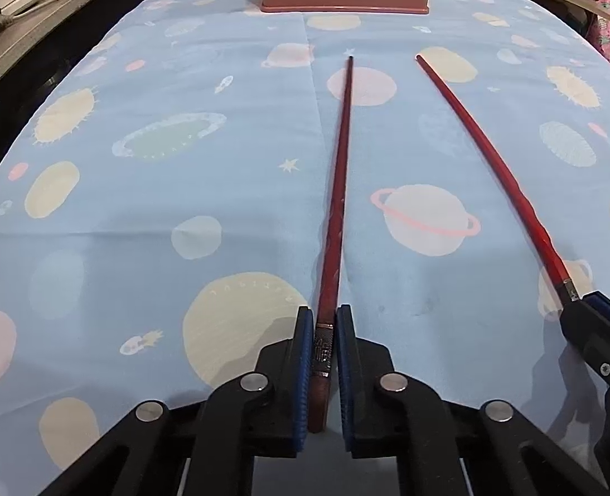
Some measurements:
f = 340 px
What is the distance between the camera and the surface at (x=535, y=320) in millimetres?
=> 124
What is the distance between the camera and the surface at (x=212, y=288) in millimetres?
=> 141
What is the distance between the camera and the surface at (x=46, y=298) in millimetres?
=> 137
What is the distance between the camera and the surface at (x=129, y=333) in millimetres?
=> 130
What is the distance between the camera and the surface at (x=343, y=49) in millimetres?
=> 240
